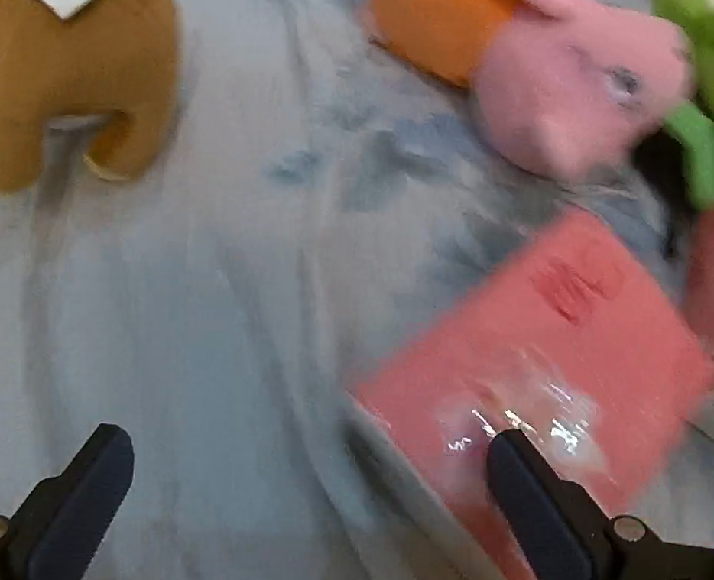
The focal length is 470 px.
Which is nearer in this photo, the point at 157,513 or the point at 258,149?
the point at 157,513

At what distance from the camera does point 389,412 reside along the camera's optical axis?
0.12m

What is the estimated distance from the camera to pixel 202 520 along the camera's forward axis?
144mm

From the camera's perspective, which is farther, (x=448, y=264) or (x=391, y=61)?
(x=391, y=61)

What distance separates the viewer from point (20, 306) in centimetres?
17.0

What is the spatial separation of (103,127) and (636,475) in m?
0.24

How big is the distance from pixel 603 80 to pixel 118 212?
0.23 meters

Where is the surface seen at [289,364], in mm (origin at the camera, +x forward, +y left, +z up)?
(173, 25, -28)

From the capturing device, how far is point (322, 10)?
0.28 meters

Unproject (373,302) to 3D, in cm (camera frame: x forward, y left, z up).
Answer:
(18.8, -0.7, -0.5)

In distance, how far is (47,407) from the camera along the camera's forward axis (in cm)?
15.3

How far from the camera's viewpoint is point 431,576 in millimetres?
143

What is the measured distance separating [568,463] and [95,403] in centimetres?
16.6

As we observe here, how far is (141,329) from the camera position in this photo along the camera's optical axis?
6.79 inches

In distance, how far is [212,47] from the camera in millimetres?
255

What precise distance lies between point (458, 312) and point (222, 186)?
0.420ft

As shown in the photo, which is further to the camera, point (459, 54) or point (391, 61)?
point (391, 61)

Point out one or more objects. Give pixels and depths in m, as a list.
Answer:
- brown plush bear (56, 52): 0.119 m
- pink pig plush (576, 82): 0.176 m
- flat pink pack (530, 365): 0.127 m
